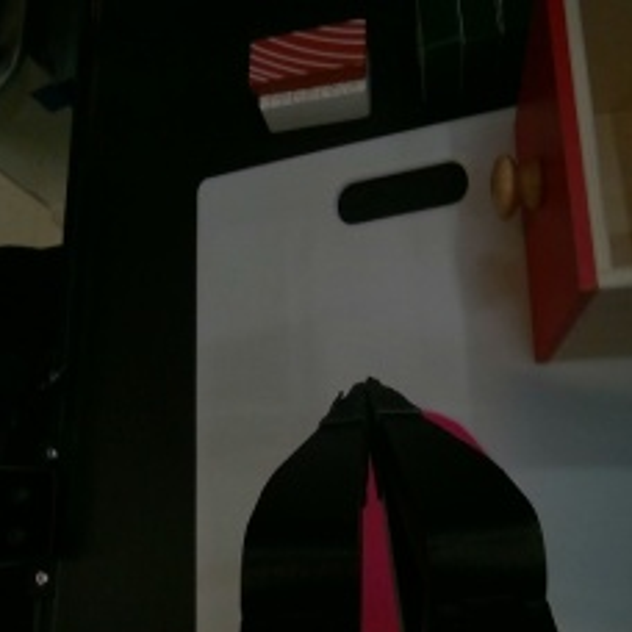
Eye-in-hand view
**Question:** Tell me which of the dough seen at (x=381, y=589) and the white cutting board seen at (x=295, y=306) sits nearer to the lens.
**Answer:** The dough

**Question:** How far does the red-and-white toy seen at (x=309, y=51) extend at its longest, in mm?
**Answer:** 71 mm

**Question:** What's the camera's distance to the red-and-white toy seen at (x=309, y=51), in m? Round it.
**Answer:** 0.25 m

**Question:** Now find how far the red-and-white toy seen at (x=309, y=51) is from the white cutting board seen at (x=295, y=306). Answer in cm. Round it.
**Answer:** 11 cm

